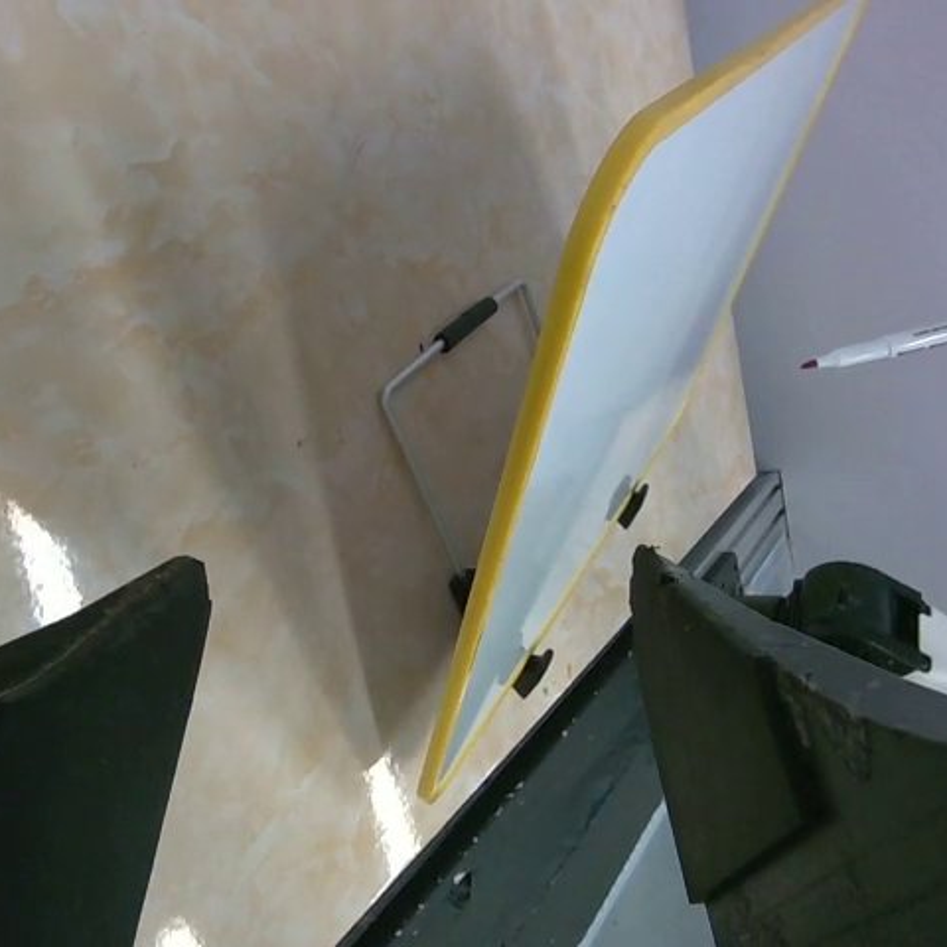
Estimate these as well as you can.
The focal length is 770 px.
Query: Say whether the arm needs to shift left or right to align with the marker near (896, 344).
(A) left
(B) right
Result: B
Query: Tell me how much farther the gripper must advance to line up with the marker near (896, 344).
(A) 7.0 in
(B) 10.3 in
Result: A
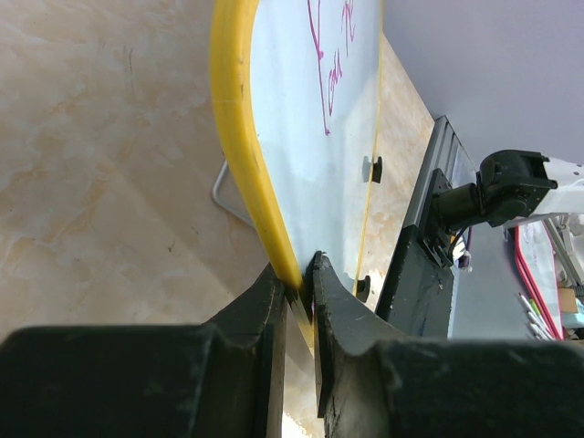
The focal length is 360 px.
Query: Tell me how much farther the gripper must advance to line up with the whiteboard near (315, 47).
(A) 0.7 in
(B) 1.4 in
Result: B
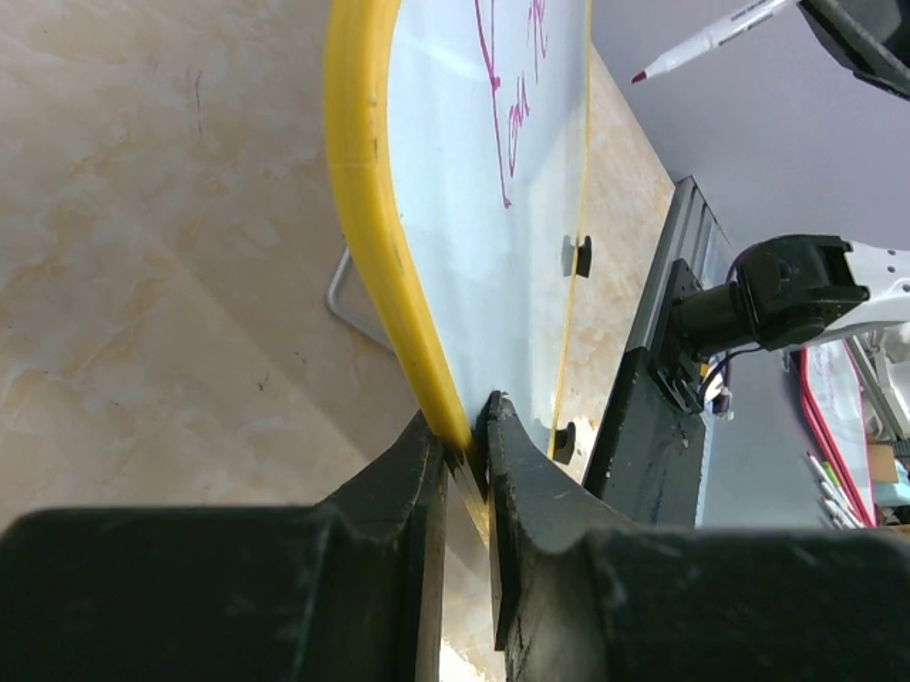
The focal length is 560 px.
Query: Tell me how much farther the gripper must advance to line up with the white marker near (731, 27).
(A) 6.9 in
(B) 10.1 in
(C) 14.7 in
(D) 21.4 in
Result: A
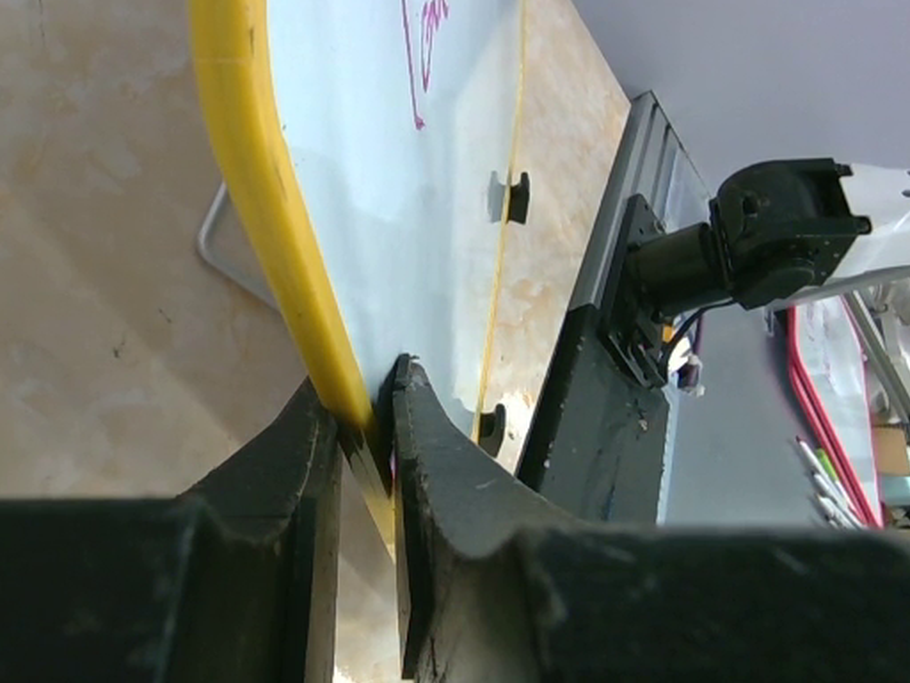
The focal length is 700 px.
Query: Tell me how much farther the gripper must advance to line up with the whiteboard near (393, 2).
(A) 5.6 in
(B) 2.0 in
(C) 1.2 in
(D) 3.3 in
Result: C
